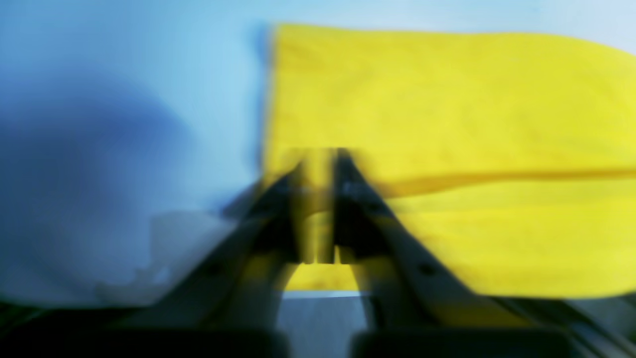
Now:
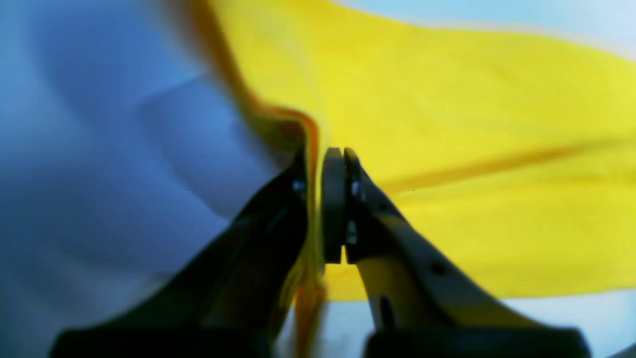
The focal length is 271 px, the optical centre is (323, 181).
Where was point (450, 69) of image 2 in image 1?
out of view
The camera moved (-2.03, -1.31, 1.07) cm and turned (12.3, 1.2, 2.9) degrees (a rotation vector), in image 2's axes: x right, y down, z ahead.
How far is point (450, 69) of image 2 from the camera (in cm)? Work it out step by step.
Same point in image 1: out of view, so can't triangulate
Depth ≈ 19.6 cm
